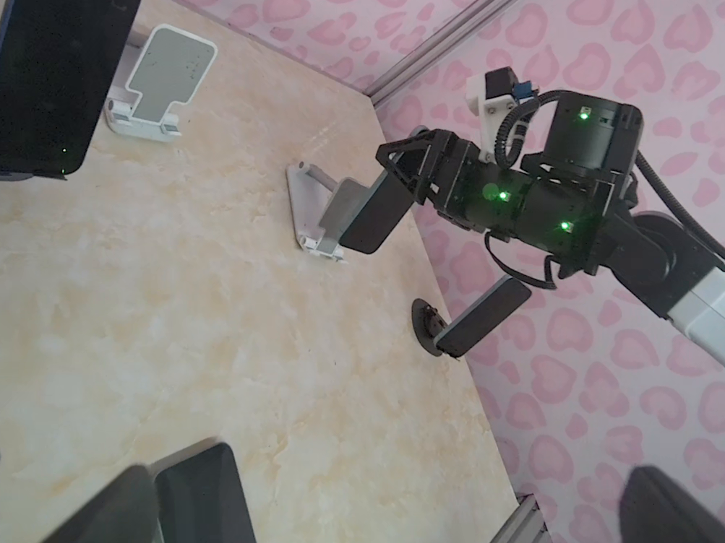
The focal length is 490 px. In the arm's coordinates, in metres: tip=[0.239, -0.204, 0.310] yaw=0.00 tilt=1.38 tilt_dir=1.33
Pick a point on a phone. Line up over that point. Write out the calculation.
Phone: pixel (371, 227)
Where the gripper would land: below the image
Error right in the image ≈ 0.197 m
Error up in the image ≈ 0.331 m
Image right, in the arm's axes = (cos(yaw), sin(yaw)) = (cos(0.00), sin(0.00)) = (1.000, 0.000)
Image up, in the arm's axes = (-sin(yaw), cos(yaw)) = (0.000, 1.000)
Move = error right * image right + error up * image up = 0.197 * (1.000, 0.000) + 0.331 * (0.000, 1.000) = (0.197, 0.331) m
New position = tip + move = (0.239, -0.204) + (0.197, 0.331) = (0.436, 0.127) m
Distance to move = sqrt(0.197^2 + 0.331^2) = 0.385 m
Lined up already (within 0.02 m)? 0.385 >= 0.02, so no
